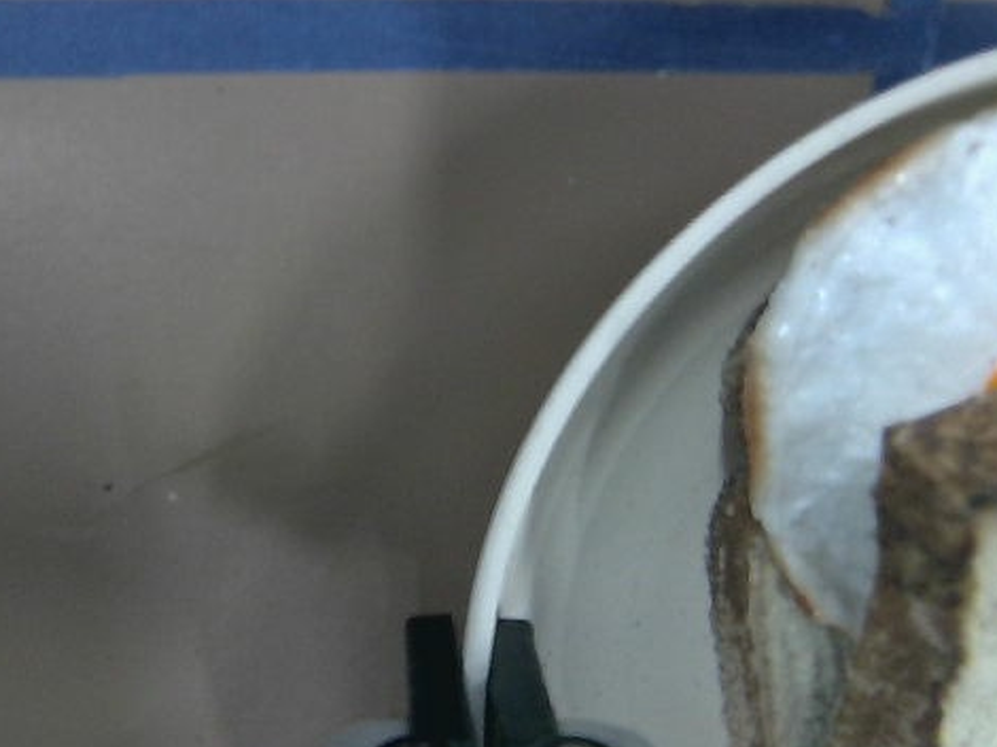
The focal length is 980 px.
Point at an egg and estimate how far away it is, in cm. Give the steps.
Pixel: (917, 296)
Endpoints: (800, 241), (983, 389)
Span in pixels = √((983 − 800)² + (389 − 241)²) = 235 px
Real span ≈ 3.6 cm
Distance from the camera = focal length × real span ÷ span in pixels = 980 × 3.6 ÷ 235 = 15.0 cm
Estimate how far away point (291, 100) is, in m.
0.14
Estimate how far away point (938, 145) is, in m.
0.14
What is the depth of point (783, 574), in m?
0.16
